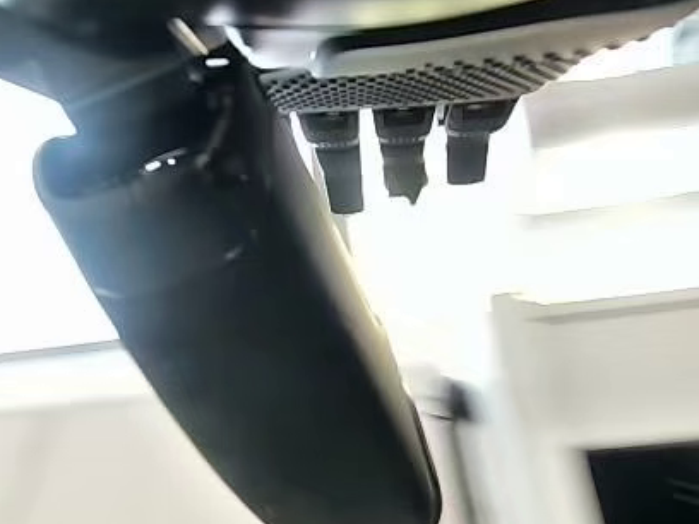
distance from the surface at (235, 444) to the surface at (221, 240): 0.03 m.
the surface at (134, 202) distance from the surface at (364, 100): 0.03 m.
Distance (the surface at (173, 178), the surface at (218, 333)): 0.02 m.
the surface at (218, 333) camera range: 0.07 m.
